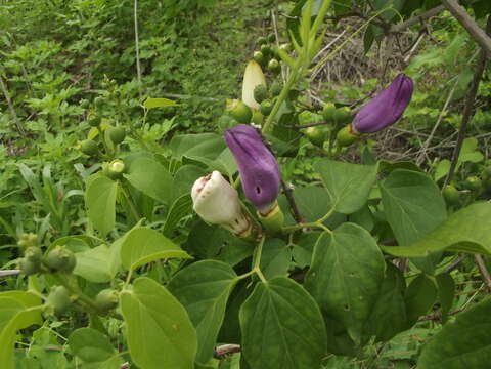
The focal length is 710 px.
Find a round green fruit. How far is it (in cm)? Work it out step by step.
Location: (60, 259)
Edges: (44, 258), (76, 261)
Size in the image = sqrt((76 - 44)^2 + (261 - 258)^2) = 32 px
Physical size: about 1.1 cm
Depth = focal length * physical size / size in the image = 710 * 1.1 / 32 = 24.4 cm
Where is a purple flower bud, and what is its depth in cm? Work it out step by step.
Location: (255, 166)
Edges: (238, 125), (270, 208)
Size in the image = sqrt((270 - 238)^2 + (208 - 125)^2) = 89 px
Physical size: about 3.7 cm
Depth = focal length * physical size / size in the image = 710 * 3.7 / 89 = 29.5 cm
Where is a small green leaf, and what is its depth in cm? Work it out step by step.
Location: (347, 276)
Edges: (345, 222), (355, 341)
Size in the image = sqrt((355 - 345)^2 + (341 - 222)^2) = 119 px
Physical size: about 4.7 cm
Depth = focal length * physical size / size in the image = 710 * 4.7 / 119 = 28.0 cm
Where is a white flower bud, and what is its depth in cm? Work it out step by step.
Location: (219, 203)
Edges: (197, 179), (243, 232)
Size in the image = sqrt((243 - 197)^2 + (232 - 179)^2) = 70 px
Physical size: about 2.9 cm
Depth = focal length * physical size / size in the image = 710 * 2.9 / 70 = 29.4 cm
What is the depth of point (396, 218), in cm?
30.5
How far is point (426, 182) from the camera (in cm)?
31.0
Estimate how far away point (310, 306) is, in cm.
27.4
